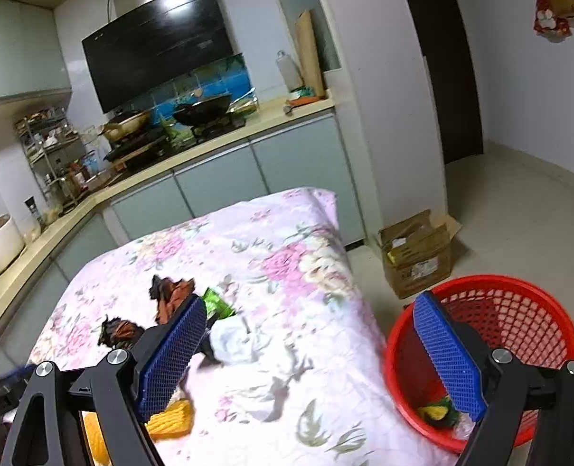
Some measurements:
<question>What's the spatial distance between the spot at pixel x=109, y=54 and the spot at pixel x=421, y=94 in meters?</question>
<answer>1.634 metres</answer>
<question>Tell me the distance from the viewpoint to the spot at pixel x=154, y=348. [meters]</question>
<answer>0.079 metres</answer>
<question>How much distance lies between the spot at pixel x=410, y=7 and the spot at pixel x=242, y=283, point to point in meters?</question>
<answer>2.107 metres</answer>
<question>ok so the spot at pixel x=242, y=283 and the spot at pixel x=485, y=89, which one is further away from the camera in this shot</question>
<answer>The spot at pixel x=485, y=89</answer>
